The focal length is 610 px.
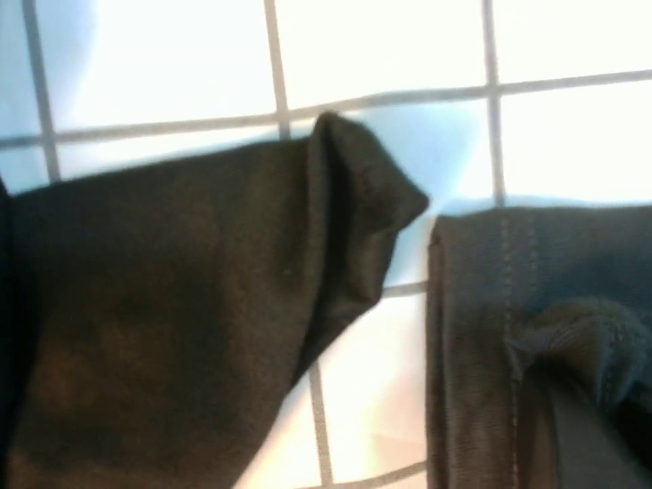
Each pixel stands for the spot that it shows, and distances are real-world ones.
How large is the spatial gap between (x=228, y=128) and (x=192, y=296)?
1.28 inches

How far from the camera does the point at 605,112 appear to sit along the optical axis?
122mm

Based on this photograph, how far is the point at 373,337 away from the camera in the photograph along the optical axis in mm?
122

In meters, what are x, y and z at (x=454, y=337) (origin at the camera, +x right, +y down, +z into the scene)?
(0.024, 0.018, 0.116)

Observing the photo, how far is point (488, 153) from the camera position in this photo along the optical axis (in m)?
0.120

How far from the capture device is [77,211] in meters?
0.115

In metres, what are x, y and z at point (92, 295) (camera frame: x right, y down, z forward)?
(-0.043, 0.009, 0.115)

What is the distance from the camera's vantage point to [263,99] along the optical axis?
11.7 cm

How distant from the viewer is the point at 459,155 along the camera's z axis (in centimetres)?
12.0

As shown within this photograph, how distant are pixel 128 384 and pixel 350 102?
67 millimetres

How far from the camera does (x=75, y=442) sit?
0.113 meters

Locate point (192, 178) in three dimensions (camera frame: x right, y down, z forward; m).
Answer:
(-0.025, -0.012, 0.117)

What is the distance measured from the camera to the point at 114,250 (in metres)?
0.115

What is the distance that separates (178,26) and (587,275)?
9.1 cm

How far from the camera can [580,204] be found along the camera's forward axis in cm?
12.2

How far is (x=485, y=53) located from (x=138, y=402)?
3.68 inches

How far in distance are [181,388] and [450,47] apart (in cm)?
8.3

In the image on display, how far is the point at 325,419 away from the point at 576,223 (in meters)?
0.063
